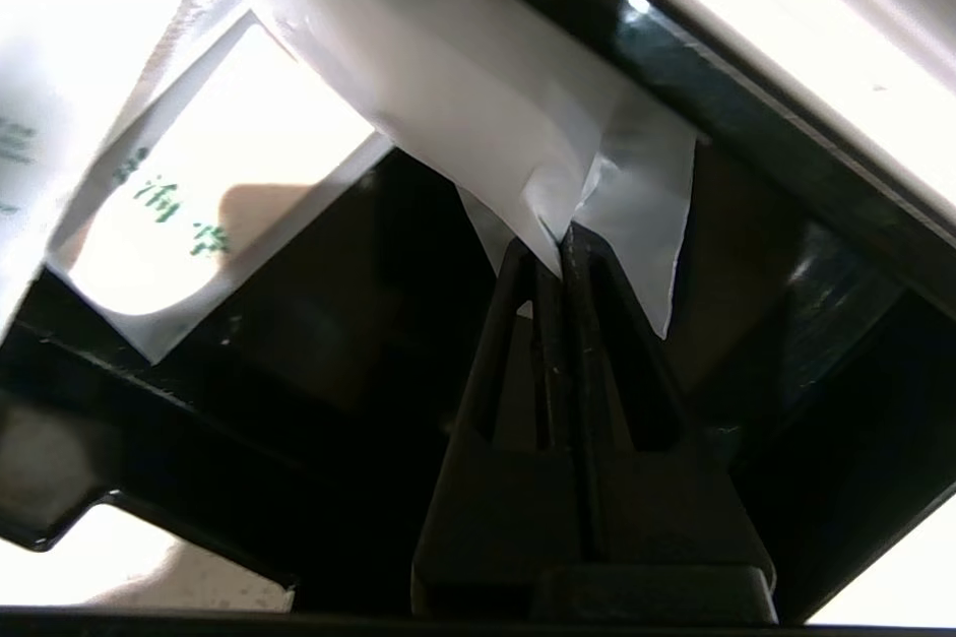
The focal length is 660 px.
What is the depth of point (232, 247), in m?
0.130
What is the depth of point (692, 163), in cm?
13.3
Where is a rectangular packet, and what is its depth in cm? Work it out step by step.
Pixel: (251, 145)
Edges: (137, 121), (270, 256)
Size in pixels = sqrt((270 - 137)^2 + (256 - 121)^2) = 190 px
Real size: about 3.4 cm
Depth = focal length * real size / size in pixels = 660 * 3.4 / 190 = 11.8 cm
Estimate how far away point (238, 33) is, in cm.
11.4
